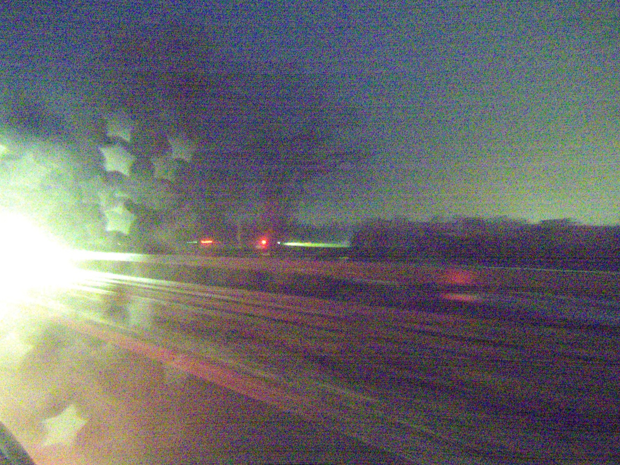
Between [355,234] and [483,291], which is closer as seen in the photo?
[483,291]

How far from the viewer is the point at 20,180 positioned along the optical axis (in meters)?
29.4

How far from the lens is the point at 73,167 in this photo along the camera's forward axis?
1438 cm

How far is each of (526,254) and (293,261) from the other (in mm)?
69573

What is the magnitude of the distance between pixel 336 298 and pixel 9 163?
1157 inches

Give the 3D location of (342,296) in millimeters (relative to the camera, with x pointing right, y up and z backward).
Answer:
(1541, -2976, -18673)

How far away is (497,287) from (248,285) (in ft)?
64.6

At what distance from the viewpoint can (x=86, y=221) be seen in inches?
1194

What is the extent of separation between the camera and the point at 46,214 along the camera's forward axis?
80.1 feet

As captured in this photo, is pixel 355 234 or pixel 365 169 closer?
pixel 365 169

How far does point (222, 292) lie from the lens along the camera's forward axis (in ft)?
54.3

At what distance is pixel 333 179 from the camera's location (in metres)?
17.9

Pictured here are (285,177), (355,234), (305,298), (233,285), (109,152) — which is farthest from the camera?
(355,234)

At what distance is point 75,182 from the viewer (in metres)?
45.6

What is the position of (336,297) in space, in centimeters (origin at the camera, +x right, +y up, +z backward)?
(127, -297, -1836)

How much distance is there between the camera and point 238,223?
7866 centimetres

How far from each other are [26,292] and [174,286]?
8.08 metres

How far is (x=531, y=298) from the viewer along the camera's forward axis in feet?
10.8

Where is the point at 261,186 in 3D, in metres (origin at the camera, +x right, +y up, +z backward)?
(-2.31, 2.13, -18.30)

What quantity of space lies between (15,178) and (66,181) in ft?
56.4

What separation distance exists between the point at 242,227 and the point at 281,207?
6165cm

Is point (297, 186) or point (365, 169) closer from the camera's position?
point (365, 169)

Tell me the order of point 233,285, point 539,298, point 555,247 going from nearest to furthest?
point 539,298 → point 233,285 → point 555,247
